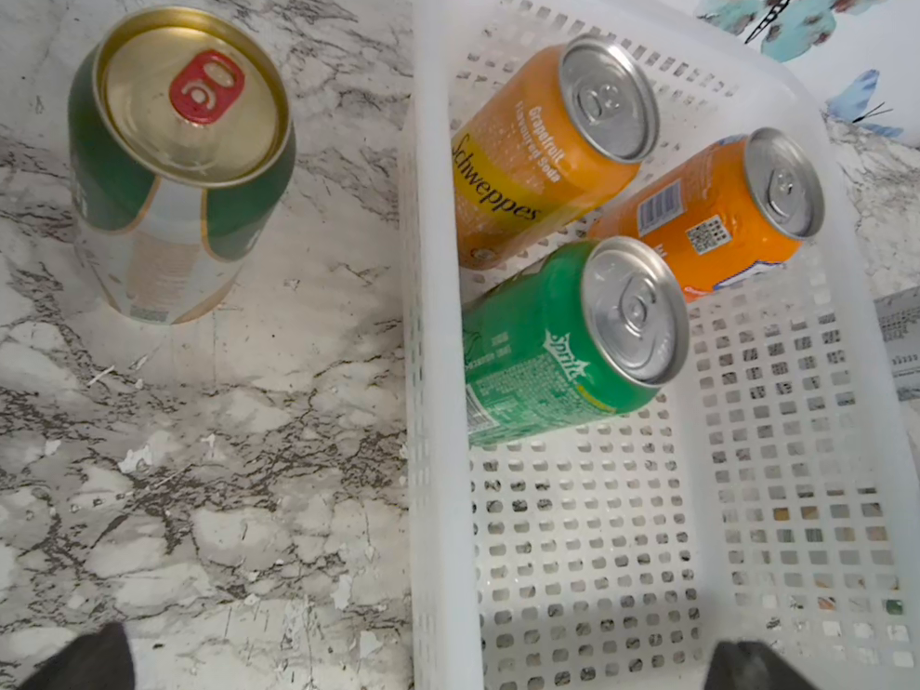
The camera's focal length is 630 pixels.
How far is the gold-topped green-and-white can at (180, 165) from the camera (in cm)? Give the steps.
True size ~ 6.2 cm
Endpoints: (73, 174), (294, 156)
Size in pixels = sqrt((294 - 73)**2 + (174 - 156)**2) = 222 px
Depth = focal length * true size / size in pixels = 630 * 6.2 / 222 = 17.6 cm
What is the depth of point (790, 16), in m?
0.492
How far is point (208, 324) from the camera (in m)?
0.275
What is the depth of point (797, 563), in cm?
33.0
